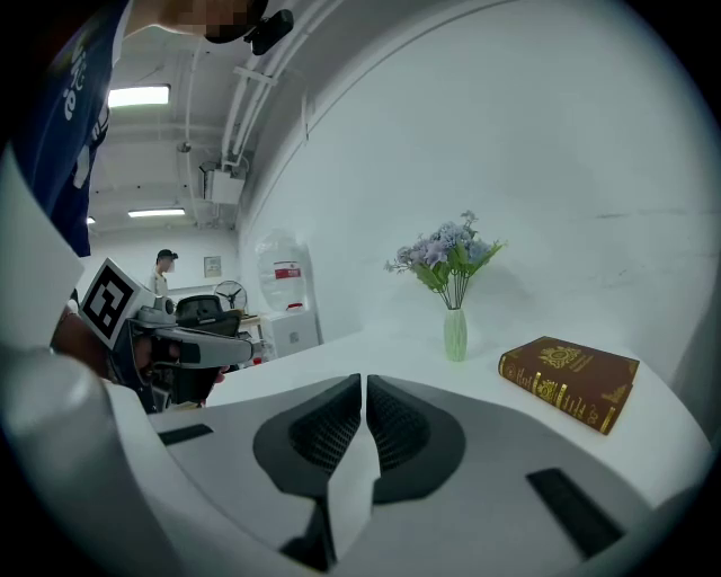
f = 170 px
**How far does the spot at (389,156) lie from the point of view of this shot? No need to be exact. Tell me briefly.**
Somewhere near 0.58m.

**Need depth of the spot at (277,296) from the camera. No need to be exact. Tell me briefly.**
I'd estimate 1.01m.

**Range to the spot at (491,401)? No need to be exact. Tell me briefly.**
I'd estimate 0.21m.

